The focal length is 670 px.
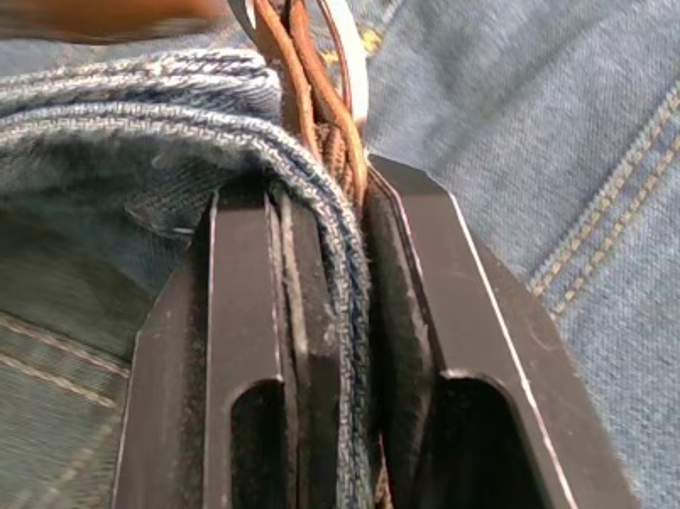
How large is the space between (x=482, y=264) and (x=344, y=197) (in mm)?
18

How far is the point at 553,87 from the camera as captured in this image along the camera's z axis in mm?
158

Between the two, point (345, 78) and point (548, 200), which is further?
point (548, 200)

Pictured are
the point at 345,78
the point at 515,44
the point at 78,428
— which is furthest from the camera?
the point at 515,44

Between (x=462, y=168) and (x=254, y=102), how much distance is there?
0.257ft

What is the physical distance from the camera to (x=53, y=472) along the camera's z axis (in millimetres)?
113

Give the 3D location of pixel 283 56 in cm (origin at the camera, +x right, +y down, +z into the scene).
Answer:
(-0.8, -2.6, 8.7)

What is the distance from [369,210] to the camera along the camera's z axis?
7.7cm

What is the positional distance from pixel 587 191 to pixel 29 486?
0.12 m

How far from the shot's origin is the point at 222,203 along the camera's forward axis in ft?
0.23

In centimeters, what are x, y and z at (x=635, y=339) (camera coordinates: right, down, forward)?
(5.3, 1.5, 12.9)

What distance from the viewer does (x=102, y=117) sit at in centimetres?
7.6

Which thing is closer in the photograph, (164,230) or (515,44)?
(164,230)

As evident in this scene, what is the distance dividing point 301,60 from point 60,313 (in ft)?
0.23

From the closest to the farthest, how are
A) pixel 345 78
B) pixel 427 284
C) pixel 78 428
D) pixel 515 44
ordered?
1. pixel 427 284
2. pixel 345 78
3. pixel 78 428
4. pixel 515 44

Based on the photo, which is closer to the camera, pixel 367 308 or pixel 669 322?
pixel 367 308

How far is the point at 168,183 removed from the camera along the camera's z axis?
84 mm

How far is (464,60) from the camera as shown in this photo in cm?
17.6

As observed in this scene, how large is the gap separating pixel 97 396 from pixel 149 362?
0.06 m

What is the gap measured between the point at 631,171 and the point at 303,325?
99 mm

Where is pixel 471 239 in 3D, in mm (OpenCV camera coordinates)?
(13, -2, 71)

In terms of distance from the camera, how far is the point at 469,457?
63 millimetres

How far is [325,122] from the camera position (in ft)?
0.28
